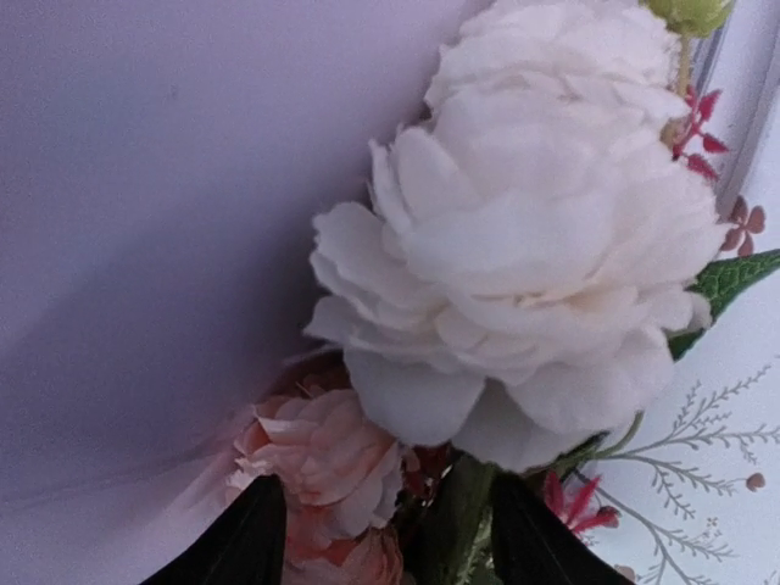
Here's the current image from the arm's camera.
What left-right and up-down translation of the end effector aligns it with the green leaf at column 724, row 279, leaving depth alone?
Answer:
7.7cm to the right, 5.7cm up
I need the approach-axis distance from the fingertips to the green leaf at column 724, row 279.
Answer:
0.5cm
